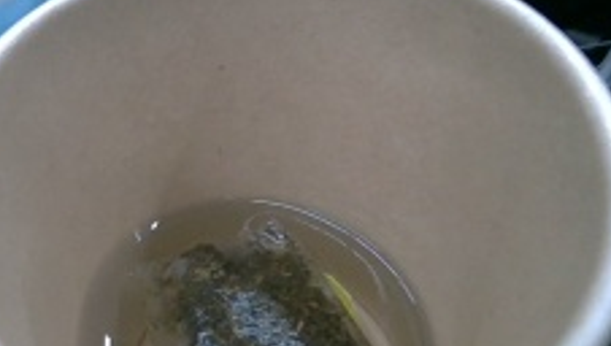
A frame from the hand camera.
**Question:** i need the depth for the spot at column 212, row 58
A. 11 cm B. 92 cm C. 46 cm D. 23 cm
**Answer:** A

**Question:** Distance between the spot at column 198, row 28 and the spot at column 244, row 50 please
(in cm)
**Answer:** 1 cm.

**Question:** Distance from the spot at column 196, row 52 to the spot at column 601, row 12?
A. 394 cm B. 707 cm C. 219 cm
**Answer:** C

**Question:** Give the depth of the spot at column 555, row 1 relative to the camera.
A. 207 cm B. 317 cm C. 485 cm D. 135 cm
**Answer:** A

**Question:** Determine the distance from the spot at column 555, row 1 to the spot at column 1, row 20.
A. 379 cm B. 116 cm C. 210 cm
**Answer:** C

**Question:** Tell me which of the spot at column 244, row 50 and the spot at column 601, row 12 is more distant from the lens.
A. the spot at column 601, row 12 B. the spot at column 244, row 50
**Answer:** A

